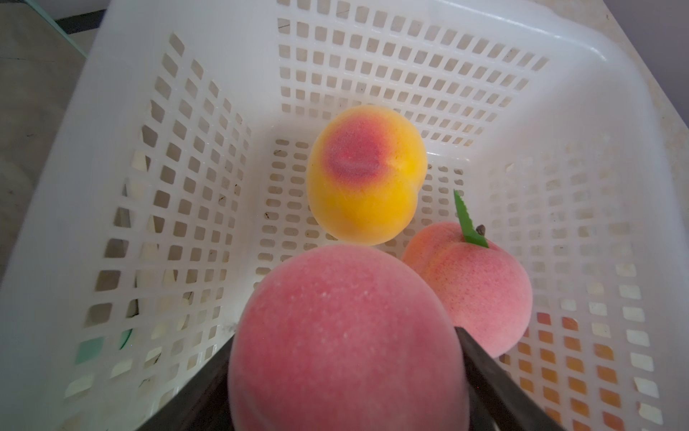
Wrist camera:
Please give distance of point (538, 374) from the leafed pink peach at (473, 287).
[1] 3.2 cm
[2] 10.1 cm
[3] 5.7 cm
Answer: 2
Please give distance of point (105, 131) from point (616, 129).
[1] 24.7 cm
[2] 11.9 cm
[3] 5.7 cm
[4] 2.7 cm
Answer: 1
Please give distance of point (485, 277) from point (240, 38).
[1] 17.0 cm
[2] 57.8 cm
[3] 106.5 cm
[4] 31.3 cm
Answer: 1
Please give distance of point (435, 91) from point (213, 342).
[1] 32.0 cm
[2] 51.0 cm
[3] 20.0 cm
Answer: 3
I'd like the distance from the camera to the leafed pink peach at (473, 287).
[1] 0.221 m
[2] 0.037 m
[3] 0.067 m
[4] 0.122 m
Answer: 4
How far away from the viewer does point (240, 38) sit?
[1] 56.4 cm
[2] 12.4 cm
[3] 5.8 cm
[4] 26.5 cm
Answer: 2
